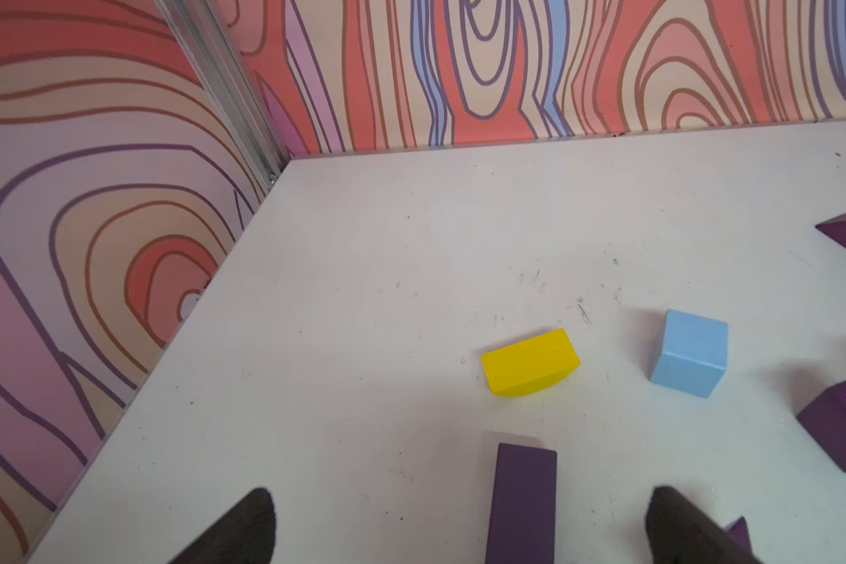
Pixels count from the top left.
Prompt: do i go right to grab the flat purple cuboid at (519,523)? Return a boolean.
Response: True

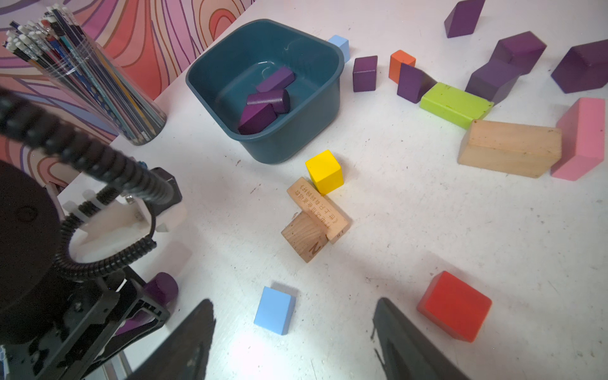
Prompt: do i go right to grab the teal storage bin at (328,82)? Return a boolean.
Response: True

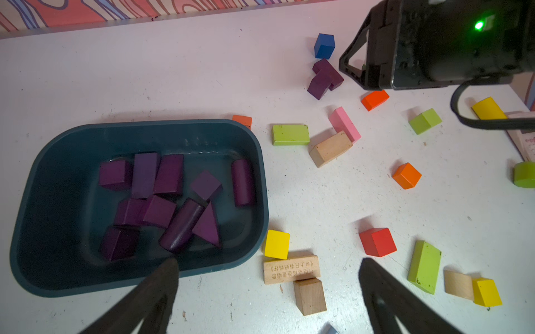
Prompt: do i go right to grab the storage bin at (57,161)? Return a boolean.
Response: False

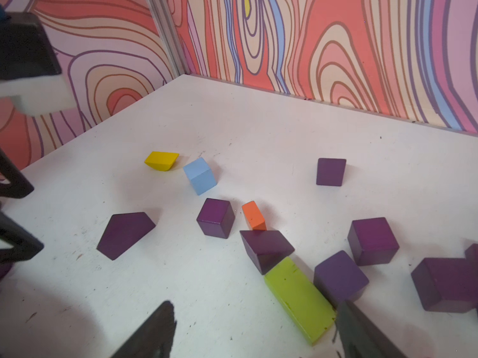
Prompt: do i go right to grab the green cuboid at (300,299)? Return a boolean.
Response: True

